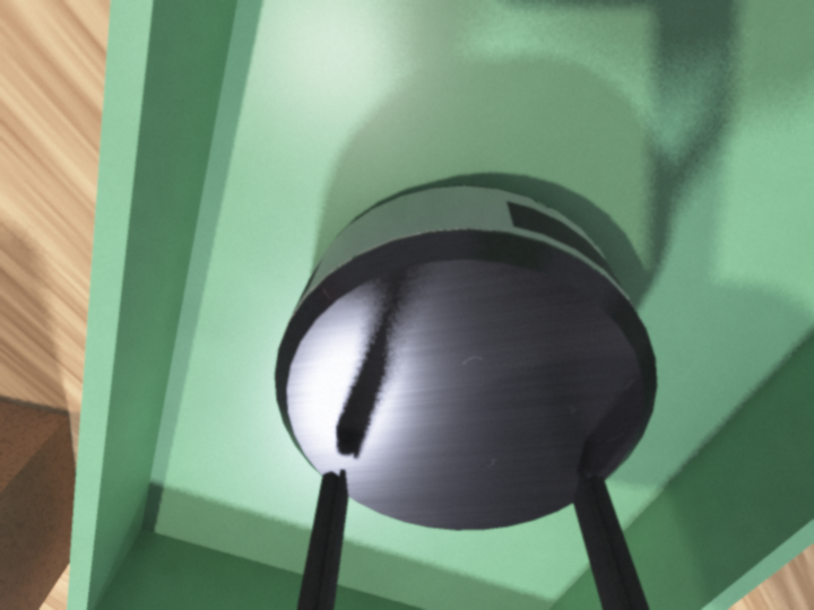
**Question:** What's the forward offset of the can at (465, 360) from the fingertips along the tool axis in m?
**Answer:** 0.007 m

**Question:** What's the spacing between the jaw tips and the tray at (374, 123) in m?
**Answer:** 0.084 m

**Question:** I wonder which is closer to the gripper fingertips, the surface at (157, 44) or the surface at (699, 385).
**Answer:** the surface at (699, 385)

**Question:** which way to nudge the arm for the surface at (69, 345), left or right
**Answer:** left

